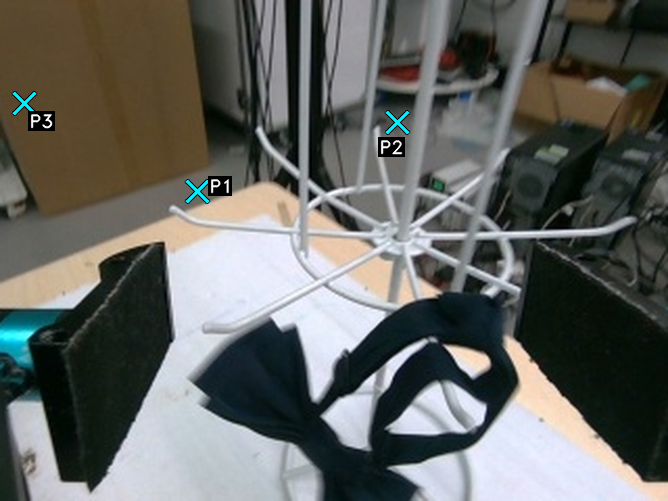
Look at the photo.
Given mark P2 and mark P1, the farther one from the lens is mark P2.
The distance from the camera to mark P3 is 1.53 m.
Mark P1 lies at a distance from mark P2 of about 1.24 m.
